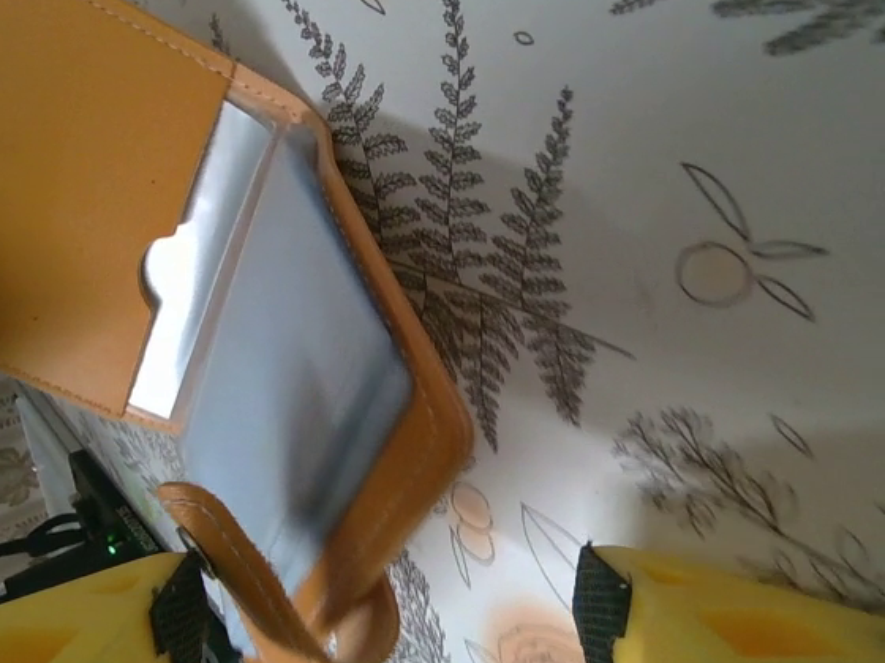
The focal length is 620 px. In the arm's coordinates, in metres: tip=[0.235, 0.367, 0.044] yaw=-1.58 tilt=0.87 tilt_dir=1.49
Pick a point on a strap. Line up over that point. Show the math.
Strap: at (255, 586)
Where the gripper would land: (520, 495)
Gap right in the image: about -0.006 m
Gap up in the image: about 0.006 m (measured parallel to the ground, though from here the point appears below the landing spot)
Image right, in the arm's axes = (cos(yaw), sin(yaw)) = (cos(-1.58), sin(-1.58)) = (-0.009, -1.000)
Image up, in the arm's axes = (-sin(yaw), cos(yaw)) = (1.000, -0.009)
Move = gap right * image right + gap up * image up = -0.006 * (-0.009, -1.000) + 0.006 * (1.000, -0.009) = (0.006, 0.006) m
Target = tip + move = (0.235, 0.367) + (0.006, 0.006) = (0.241, 0.373) m
Length of the move = sqrt(0.006^2 + 0.006^2) = 0.008 m
Lined up already (within 0.02 m)? 0.008 < 0.02, so yes
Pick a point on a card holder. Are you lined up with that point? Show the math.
Card holder: at (131, 286)
Where the gripper would land: (520, 495)
Gap right in the image: about -0.096 m
Gap up in the image: about 0.025 m
Image right, in the arm's axes = (cos(yaw), sin(yaw)) = (cos(-1.58), sin(-1.58)) = (-0.009, -1.000)
Image up, in the arm's axes = (-sin(yaw), cos(yaw)) = (1.000, -0.009)
Move = gap right * image right + gap up * image up = -0.096 * (-0.009, -1.000) + 0.025 * (1.000, -0.009) = (0.026, 0.096) m
Target = tip + move = (0.235, 0.367) + (0.026, 0.096) = (0.261, 0.463) m
Length of the move = sqrt(0.026^2 + 0.096^2) = 0.099 m
Lined up (within 0.02 m)? 0.099 >= 0.02, so no
